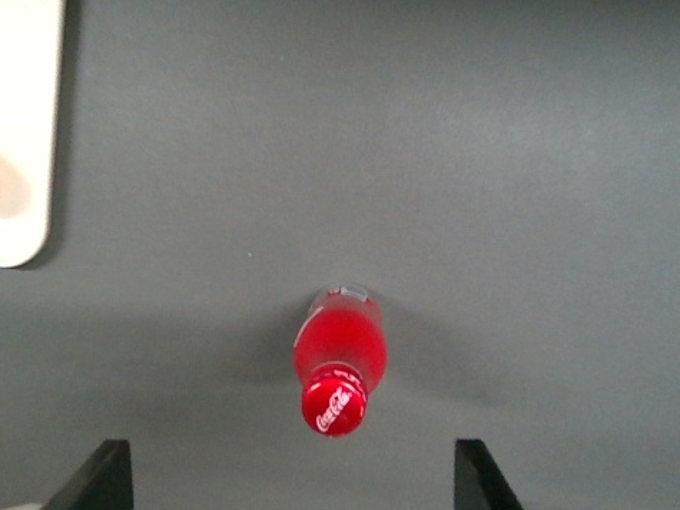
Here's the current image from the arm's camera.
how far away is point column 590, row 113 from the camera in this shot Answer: 0.394 m
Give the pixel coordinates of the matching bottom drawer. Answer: matching bottom drawer not found
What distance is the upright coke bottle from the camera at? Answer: 0.248 m
